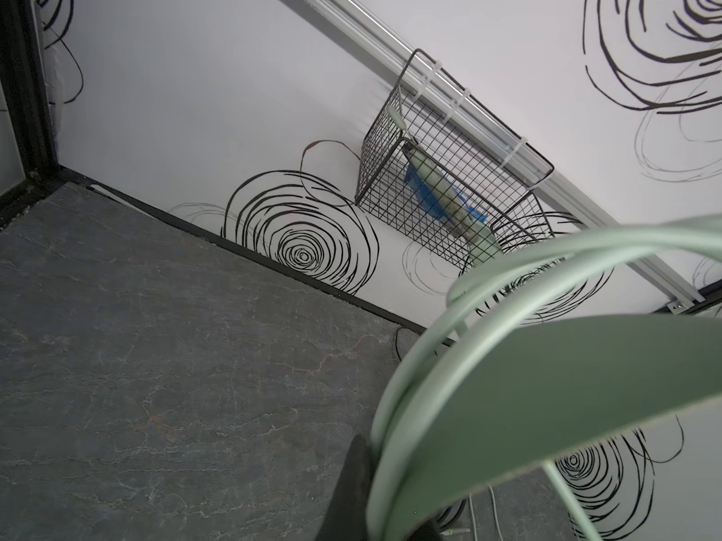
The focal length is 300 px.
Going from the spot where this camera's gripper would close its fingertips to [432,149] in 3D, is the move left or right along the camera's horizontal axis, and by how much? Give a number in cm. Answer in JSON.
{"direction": "right", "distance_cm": 10.2}

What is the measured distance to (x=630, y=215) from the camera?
511mm

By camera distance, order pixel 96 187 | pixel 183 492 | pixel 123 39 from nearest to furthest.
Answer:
1. pixel 183 492
2. pixel 123 39
3. pixel 96 187

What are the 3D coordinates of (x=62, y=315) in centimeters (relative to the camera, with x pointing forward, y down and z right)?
(40.9, 5.4, -38.0)

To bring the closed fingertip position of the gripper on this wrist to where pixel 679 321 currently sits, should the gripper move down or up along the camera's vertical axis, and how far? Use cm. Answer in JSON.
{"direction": "up", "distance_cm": 4.2}

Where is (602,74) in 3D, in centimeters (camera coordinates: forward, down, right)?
(38.1, -24.0, 31.8)

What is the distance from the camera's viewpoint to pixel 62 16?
0.420 m

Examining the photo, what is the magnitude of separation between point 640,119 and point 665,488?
0.666 meters

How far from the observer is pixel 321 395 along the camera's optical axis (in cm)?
51.7

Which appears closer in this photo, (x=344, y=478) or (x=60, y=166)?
(x=344, y=478)

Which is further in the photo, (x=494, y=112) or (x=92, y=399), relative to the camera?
(x=494, y=112)

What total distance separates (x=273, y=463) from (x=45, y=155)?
56.8 cm

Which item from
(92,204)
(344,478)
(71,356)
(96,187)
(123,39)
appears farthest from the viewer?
(96,187)

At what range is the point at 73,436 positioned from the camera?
352mm

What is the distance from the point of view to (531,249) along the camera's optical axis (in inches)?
3.09

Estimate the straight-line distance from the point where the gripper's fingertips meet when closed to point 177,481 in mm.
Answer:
401

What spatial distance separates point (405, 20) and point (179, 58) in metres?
0.309

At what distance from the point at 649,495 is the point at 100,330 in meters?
1.020

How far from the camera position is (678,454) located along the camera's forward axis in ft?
1.860

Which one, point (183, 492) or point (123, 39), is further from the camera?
point (123, 39)

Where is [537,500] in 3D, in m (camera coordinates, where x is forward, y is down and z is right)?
(0.621, 0.463, 0.382)

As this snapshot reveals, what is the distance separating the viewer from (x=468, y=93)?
0.380m

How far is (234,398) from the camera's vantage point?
450mm

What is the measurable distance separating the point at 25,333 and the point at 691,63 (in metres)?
0.875

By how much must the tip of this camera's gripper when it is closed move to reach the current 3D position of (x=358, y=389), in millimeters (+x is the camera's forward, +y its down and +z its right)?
(466, 154, -9)

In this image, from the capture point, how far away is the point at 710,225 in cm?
7.0

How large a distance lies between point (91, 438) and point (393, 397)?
438mm
